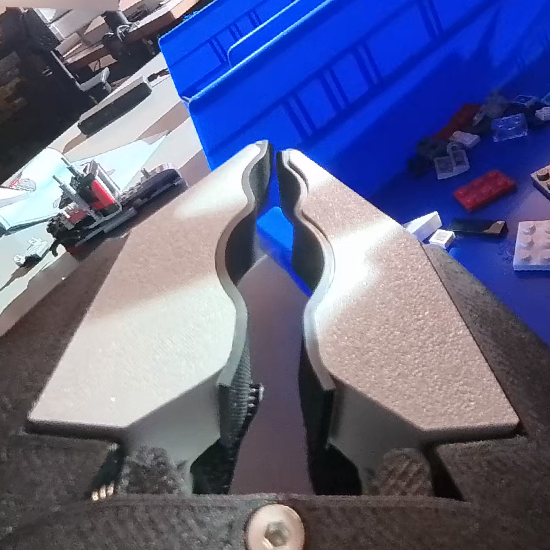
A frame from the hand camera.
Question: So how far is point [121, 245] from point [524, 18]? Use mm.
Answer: 291mm

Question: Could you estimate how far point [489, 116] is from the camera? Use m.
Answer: 0.263m

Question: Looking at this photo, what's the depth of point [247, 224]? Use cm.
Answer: 10.4cm

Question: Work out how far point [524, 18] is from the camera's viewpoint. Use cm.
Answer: 27.3cm

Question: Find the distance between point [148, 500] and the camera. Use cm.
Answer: 5.8cm

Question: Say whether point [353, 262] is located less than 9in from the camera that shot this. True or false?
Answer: true

